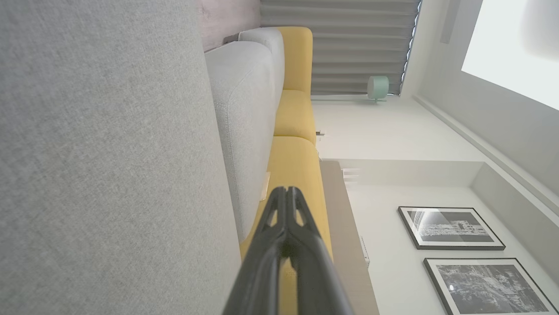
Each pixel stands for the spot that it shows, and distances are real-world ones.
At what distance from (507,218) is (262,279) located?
7.860ft

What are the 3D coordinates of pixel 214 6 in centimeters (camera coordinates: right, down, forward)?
(-39.1, -90.6, 152.1)

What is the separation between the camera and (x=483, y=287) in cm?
126.2

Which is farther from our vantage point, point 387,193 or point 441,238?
point 387,193

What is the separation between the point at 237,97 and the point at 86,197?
58.6 centimetres

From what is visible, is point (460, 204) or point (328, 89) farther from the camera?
point (328, 89)

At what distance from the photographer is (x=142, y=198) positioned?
199mm

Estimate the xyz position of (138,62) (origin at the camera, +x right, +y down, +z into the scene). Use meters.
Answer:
(-0.112, -0.075, 0.198)

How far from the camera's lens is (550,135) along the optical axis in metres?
1.696

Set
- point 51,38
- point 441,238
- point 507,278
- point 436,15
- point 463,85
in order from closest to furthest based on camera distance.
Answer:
point 51,38, point 507,278, point 441,238, point 463,85, point 436,15

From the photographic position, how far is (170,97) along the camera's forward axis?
0.808 feet

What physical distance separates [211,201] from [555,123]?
2.504 meters

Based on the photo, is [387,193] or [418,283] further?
[387,193]

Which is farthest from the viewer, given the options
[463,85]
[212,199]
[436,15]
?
[436,15]

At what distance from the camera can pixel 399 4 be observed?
3209mm

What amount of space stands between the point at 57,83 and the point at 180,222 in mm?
170

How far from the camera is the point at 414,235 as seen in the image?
5.350 feet

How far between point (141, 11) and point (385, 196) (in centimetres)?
214.4

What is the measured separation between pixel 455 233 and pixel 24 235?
2.098 m

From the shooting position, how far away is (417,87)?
3652 millimetres

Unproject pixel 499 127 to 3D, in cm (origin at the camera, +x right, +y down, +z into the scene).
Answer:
(202.6, -27.7, 217.0)

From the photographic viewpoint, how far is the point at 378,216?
72.14 inches

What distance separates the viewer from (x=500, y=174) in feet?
6.017
